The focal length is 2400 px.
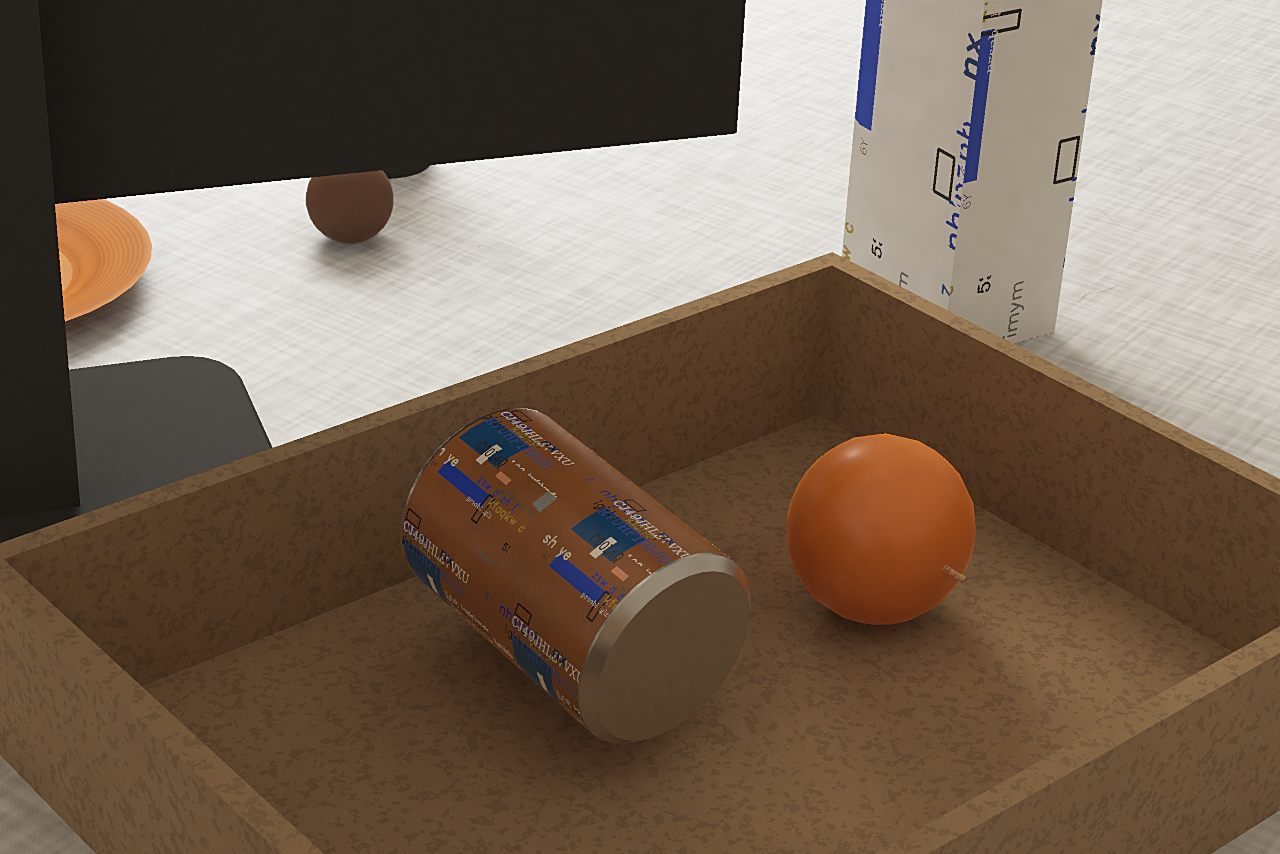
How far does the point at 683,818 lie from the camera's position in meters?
0.803

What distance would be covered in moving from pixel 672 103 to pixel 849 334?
0.411 ft

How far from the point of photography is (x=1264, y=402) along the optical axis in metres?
1.081

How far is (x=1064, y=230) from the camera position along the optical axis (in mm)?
1103

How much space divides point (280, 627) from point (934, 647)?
0.243 meters

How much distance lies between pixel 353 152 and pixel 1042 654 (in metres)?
0.327

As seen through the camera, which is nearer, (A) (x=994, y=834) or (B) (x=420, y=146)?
(A) (x=994, y=834)

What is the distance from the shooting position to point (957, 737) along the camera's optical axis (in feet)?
2.784

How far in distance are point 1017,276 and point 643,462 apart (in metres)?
0.223

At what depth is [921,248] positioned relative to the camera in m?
1.089

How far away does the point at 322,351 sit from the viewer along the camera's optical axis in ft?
3.556

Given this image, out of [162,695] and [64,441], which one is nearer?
[162,695]

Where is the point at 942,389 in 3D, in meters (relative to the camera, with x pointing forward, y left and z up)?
(0.982, -0.124, 0.015)

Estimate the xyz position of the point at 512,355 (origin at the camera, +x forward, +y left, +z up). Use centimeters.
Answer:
(108.8, 5.8, 3.2)

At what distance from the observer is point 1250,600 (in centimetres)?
88.8

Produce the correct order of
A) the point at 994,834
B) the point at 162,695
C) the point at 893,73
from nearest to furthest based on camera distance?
the point at 994,834, the point at 162,695, the point at 893,73

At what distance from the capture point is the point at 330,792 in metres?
0.807
